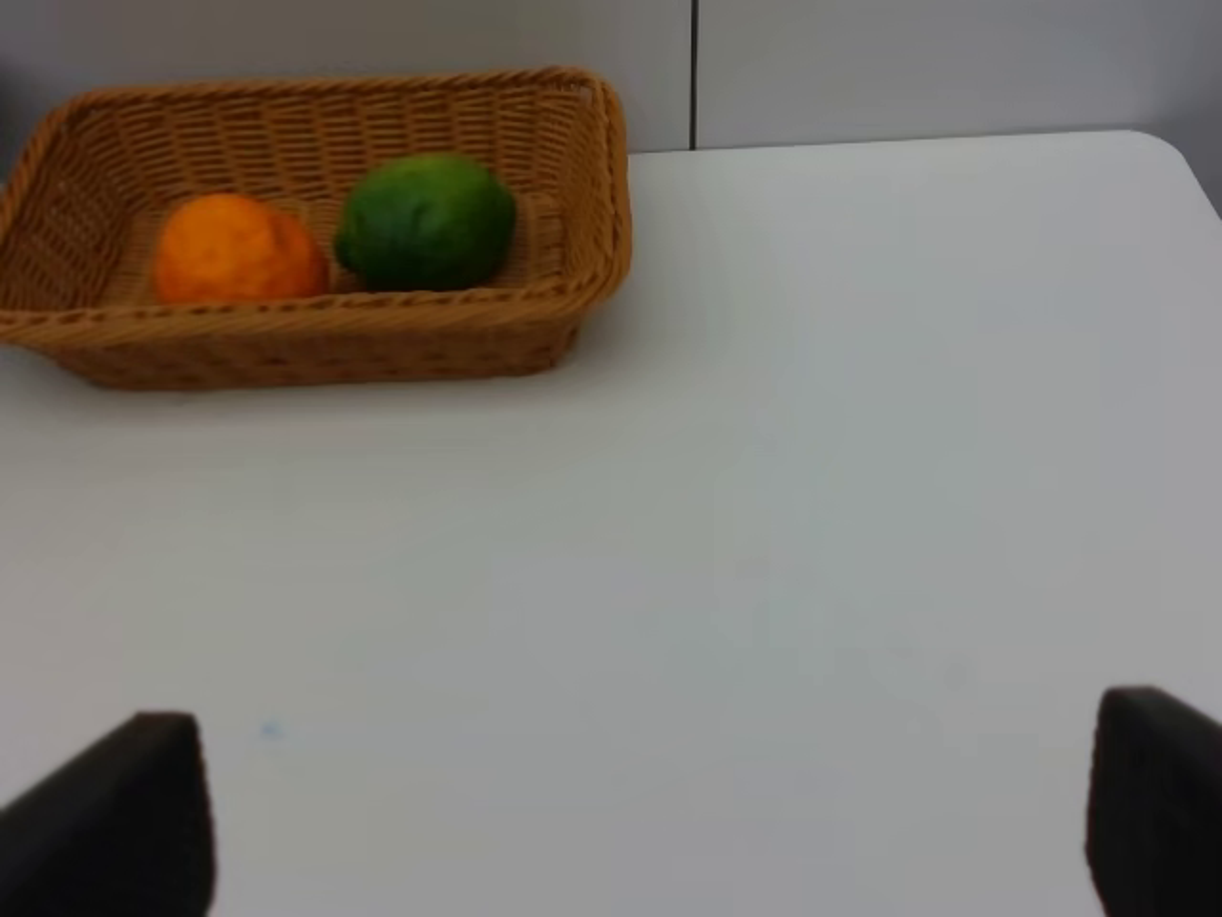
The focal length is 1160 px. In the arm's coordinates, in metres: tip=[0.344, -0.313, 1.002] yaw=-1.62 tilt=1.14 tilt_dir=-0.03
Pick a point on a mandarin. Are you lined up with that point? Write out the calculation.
Mandarin: at (216, 251)
Going straight down, the gripper lands: below the image
Gap right in the image ≈ -0.172 m
Gap up in the image ≈ 0.354 m
Image right, in the arm's axes = (cos(yaw), sin(yaw)) = (cos(-1.62), sin(-1.62)) = (-0.049, -0.999)
Image up, in the arm's axes = (-sin(yaw), cos(yaw)) = (0.999, -0.049)
Move = gap right × image right + gap up × image up = -0.172 × (-0.049, -0.999) + 0.354 × (0.999, -0.049) = (0.362, 0.154) m
Goal = tip + move = (0.344, -0.313) + (0.362, 0.154) = (0.706, -0.159) m
Distance to move = √(0.362² + 0.154²) = 0.393 m
Lined up (within 0.02 m)? 0.393 ≥ 0.02, so no
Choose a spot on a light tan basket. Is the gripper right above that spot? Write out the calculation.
Light tan basket: at (289, 352)
Going straight down, the gripper lands: below the image
Gap right in the image ≈ -0.147 m
Gap up in the image ≈ 0.333 m
Image right, in the arm's axes = (cos(yaw), sin(yaw)) = (cos(-1.62), sin(-1.62)) = (-0.049, -0.999)
Image up, in the arm's axes = (-sin(yaw), cos(yaw)) = (0.999, -0.049)
Move = gap right × image right + gap up × image up = -0.147 × (-0.049, -0.999) + 0.333 × (0.999, -0.049) = (0.340, 0.131) m
Goal = tip + move = (0.344, -0.313) + (0.340, 0.131) = (0.684, -0.182) m
Distance to move = √(0.340² + 0.131²) = 0.364 m
Lined up (within 0.02 m)? 0.364 ≥ 0.02, so no
